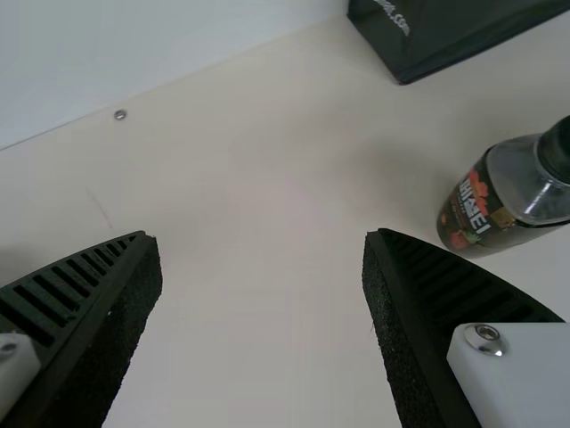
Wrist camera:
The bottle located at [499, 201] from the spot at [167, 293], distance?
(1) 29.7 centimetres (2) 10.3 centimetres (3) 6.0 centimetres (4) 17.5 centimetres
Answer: (1)
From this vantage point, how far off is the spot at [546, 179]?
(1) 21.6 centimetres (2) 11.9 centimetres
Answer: (1)
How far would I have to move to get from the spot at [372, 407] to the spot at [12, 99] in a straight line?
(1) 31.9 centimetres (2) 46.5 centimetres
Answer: (2)
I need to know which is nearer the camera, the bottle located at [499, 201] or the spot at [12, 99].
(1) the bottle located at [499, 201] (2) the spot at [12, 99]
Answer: (1)
